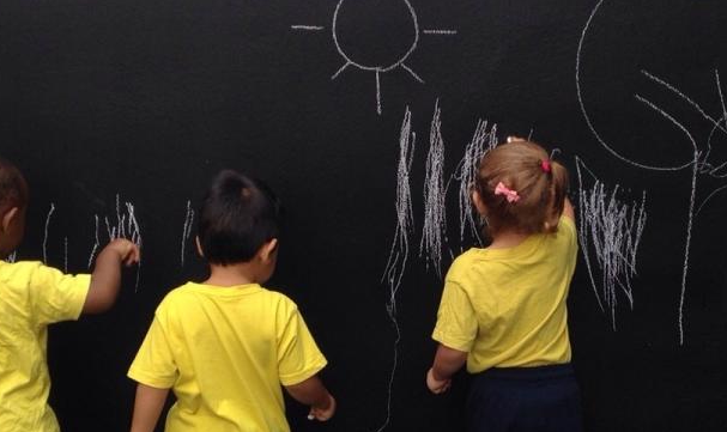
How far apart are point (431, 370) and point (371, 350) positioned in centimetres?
37

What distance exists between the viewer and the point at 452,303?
2748 mm

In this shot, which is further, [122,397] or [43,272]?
[122,397]

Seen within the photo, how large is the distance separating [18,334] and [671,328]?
78.0 inches

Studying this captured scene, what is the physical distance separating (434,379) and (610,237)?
0.76 meters

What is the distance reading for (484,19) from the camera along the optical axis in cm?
305

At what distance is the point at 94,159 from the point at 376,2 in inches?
39.2

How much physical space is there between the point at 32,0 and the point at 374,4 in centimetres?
103

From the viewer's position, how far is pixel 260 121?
3.11 m

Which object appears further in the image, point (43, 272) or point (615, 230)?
point (615, 230)

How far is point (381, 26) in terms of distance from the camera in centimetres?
306

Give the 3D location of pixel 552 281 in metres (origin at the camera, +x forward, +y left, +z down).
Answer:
(2.77, -0.53, 0.18)

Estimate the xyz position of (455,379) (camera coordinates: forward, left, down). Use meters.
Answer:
(3.23, -0.30, 0.54)

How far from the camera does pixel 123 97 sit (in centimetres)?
312

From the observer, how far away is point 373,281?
10.5 feet

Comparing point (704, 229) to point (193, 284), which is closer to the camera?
point (193, 284)

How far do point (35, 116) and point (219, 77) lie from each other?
58cm

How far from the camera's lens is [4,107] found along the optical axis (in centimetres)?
312

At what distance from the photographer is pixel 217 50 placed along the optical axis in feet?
10.1

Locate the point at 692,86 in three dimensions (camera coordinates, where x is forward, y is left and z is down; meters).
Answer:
(3.07, -1.02, -0.40)

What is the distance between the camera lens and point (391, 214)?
315cm
